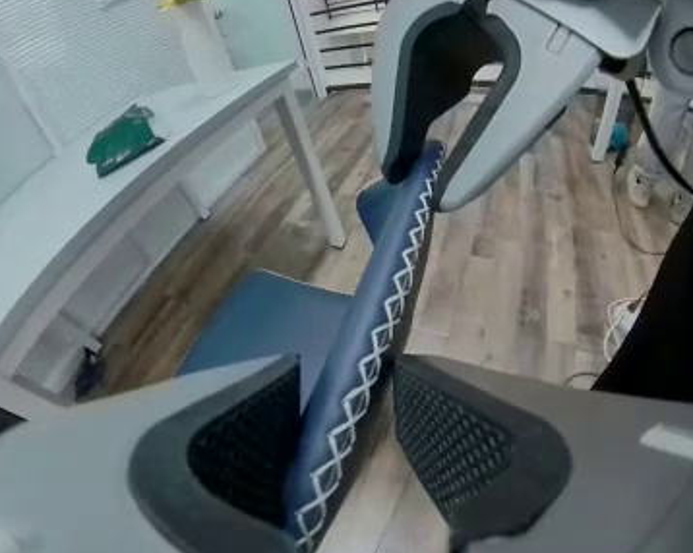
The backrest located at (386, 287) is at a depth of 0.11 m.
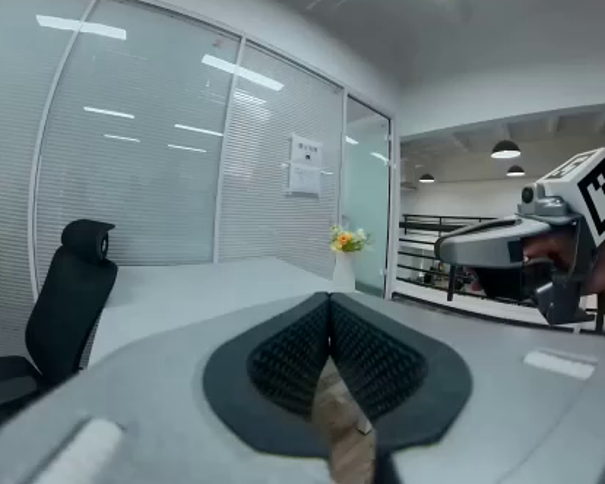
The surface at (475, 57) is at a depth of 1.53 m.
